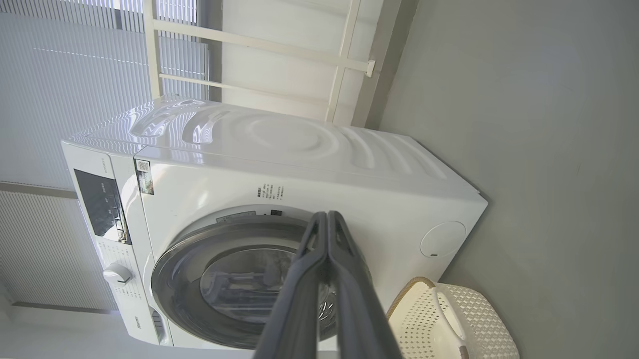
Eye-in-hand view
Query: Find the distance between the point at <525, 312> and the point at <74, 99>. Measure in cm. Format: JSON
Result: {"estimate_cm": 182}
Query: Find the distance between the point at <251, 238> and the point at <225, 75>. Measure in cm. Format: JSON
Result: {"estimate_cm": 97}
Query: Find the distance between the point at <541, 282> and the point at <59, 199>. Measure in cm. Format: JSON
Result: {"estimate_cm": 213}
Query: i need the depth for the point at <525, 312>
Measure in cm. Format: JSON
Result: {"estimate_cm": 42}
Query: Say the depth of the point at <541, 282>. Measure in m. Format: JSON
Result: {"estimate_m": 0.40}
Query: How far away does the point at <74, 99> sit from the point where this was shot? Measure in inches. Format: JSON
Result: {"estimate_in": 45}
